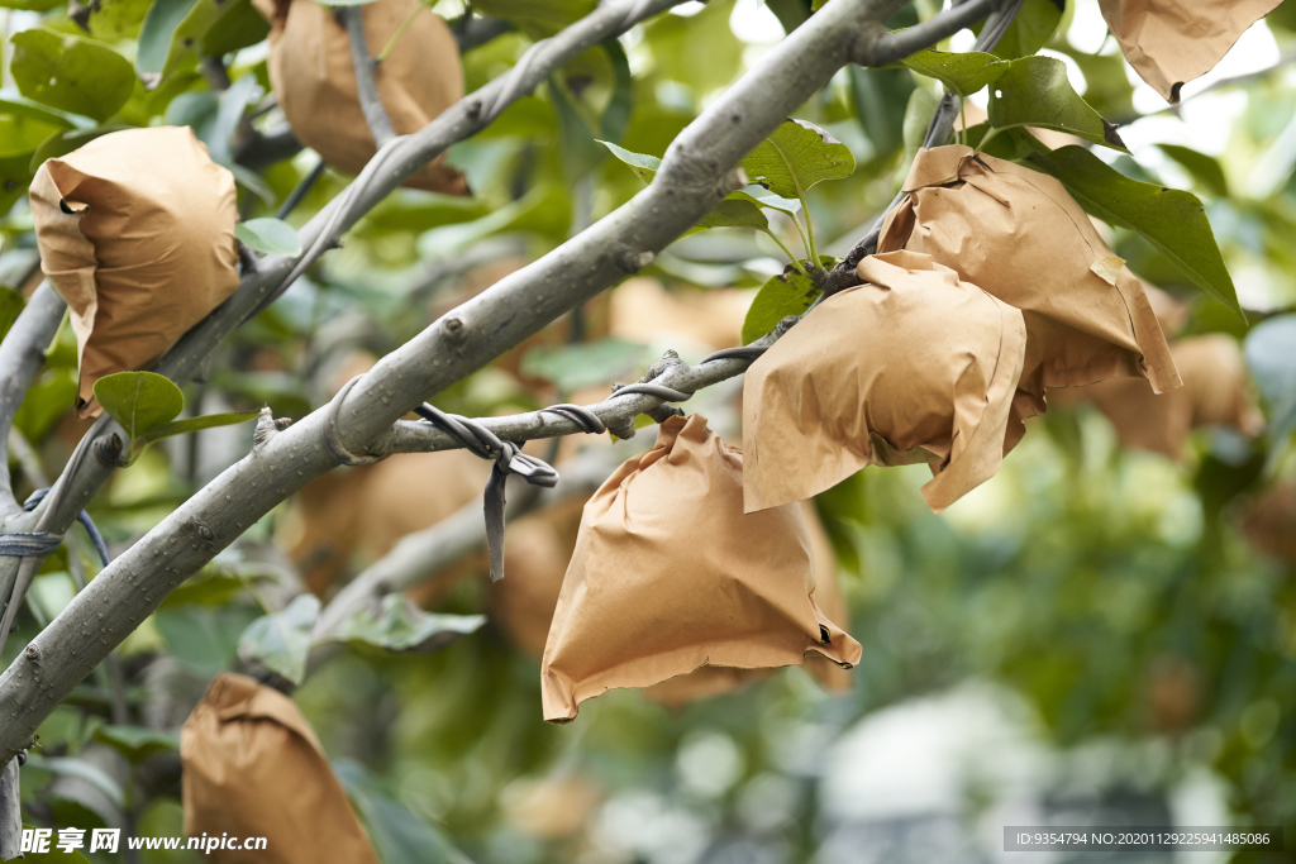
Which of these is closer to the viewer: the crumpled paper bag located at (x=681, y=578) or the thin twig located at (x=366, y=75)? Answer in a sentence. Pretty sure it's the crumpled paper bag.
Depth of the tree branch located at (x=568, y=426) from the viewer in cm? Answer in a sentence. It's about 55.6 centimetres away.
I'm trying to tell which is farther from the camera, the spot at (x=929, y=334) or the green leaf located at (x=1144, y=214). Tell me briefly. The green leaf located at (x=1144, y=214).
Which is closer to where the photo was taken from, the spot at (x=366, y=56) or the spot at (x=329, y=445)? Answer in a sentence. It looks like the spot at (x=329, y=445) is nearer.
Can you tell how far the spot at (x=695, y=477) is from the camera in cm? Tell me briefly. 56.7 centimetres, roughly.
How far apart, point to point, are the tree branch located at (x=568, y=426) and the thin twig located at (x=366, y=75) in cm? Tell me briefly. Around 28.6 centimetres, point to point.
